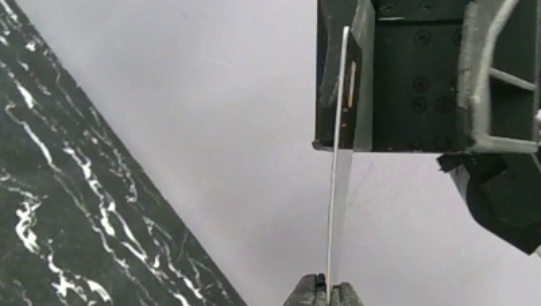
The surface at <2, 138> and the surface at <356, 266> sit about 0.413 m from each other.
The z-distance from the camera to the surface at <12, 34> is 0.705 m.
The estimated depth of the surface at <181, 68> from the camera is 0.749 m.
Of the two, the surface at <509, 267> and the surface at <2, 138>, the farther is the surface at <509, 267>.
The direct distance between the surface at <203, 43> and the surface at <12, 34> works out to 0.209 m.
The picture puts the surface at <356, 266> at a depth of 0.719 m.
